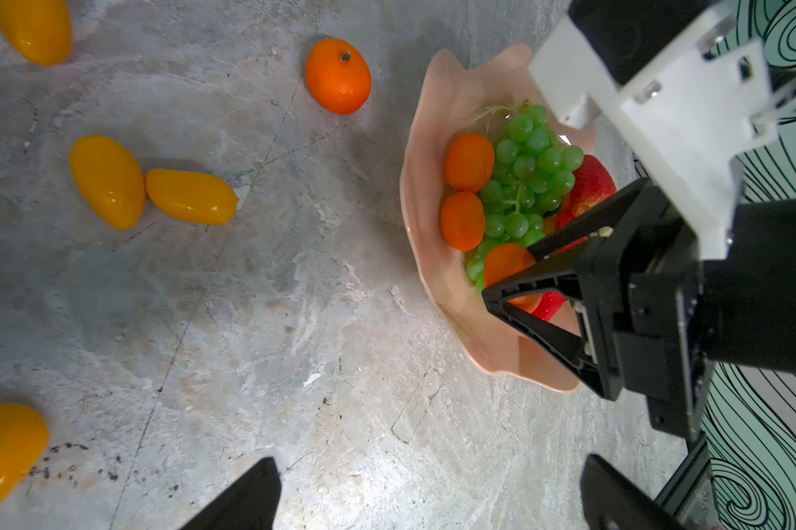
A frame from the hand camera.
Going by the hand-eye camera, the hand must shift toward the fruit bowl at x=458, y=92 up.
